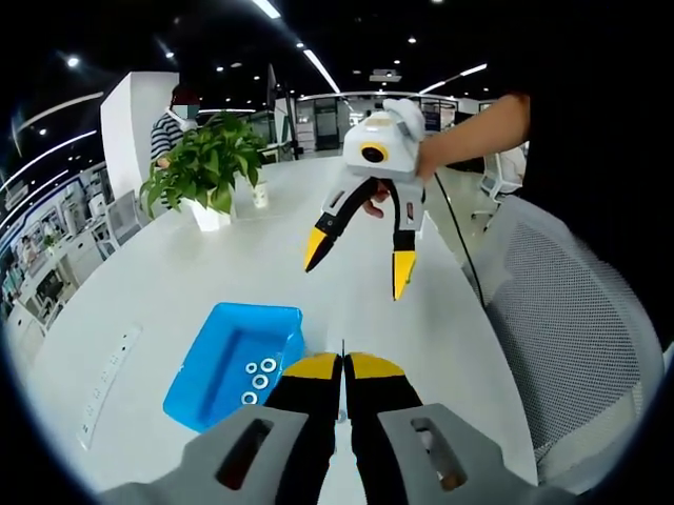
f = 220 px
- the spot at pixel (356, 116) depth: 5198 millimetres
- the spot at pixel (493, 290) depth: 295 millimetres
- the spot at pixel (250, 281) depth: 379 millimetres
- the spot at pixel (497, 227) depth: 301 millimetres
- the spot at pixel (209, 145) depth: 436 millimetres
- the spot at pixel (336, 217) depth: 240 millimetres
